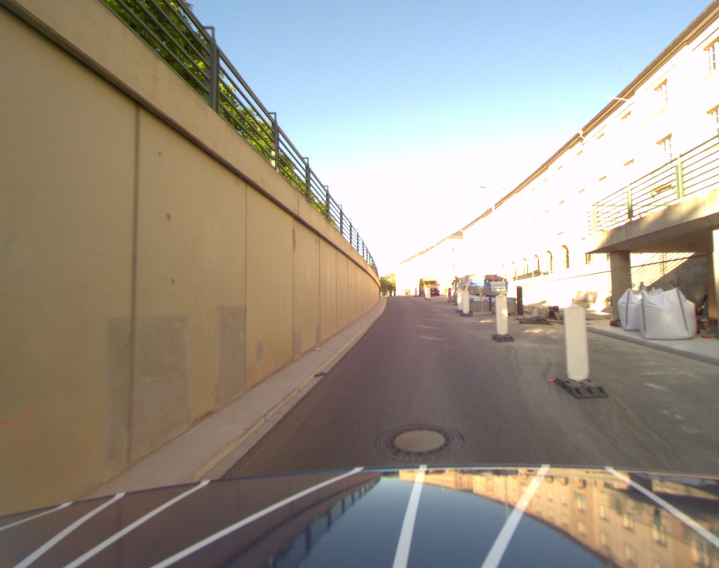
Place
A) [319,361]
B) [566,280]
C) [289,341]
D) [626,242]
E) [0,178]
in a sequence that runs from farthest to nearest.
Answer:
[566,280] > [626,242] > [319,361] > [289,341] > [0,178]

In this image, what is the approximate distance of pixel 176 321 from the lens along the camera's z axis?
405 centimetres

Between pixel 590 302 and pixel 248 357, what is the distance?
21.4 m

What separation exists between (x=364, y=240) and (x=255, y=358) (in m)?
13.5

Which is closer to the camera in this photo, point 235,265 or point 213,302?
point 213,302

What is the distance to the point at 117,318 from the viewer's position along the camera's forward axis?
11.0 ft

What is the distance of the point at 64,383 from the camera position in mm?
2897

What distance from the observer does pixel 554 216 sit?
35219 mm

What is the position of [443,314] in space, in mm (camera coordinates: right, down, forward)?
(4711, 1693, 19303)

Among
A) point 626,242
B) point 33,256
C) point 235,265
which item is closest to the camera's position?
point 33,256

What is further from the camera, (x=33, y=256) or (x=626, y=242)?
(x=626, y=242)

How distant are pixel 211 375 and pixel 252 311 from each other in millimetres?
1260

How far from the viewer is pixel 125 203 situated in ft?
11.4

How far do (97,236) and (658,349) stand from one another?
32.4ft

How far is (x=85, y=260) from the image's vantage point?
3.09 m

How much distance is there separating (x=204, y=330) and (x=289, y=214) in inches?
125

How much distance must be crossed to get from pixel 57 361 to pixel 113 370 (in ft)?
1.52

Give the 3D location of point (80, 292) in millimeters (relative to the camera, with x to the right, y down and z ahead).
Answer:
(-1964, 59, 3042)

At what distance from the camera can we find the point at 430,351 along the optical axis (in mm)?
9031

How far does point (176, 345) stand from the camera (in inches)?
159

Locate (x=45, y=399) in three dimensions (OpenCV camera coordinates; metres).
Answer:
(-1.99, 0.75, 2.77)

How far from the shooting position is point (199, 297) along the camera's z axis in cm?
445
